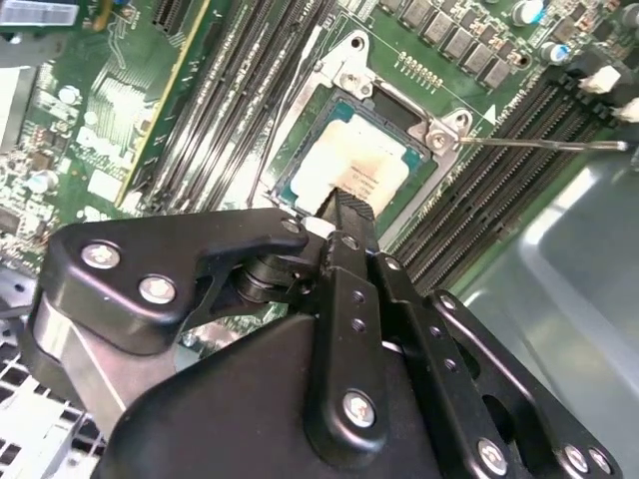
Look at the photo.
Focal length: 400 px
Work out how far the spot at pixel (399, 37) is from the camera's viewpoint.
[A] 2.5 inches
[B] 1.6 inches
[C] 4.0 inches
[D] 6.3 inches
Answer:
D
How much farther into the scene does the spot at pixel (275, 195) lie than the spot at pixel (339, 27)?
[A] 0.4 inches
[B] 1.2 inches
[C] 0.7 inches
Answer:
B
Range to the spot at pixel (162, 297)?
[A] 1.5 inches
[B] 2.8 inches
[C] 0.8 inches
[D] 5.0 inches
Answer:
B
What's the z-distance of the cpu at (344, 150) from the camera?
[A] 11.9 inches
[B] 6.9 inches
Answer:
B
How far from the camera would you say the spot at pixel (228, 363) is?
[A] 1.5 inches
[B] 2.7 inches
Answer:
B
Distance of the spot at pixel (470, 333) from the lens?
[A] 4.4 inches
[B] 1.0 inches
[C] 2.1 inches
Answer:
A
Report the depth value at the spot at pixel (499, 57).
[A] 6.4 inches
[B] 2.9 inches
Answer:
A
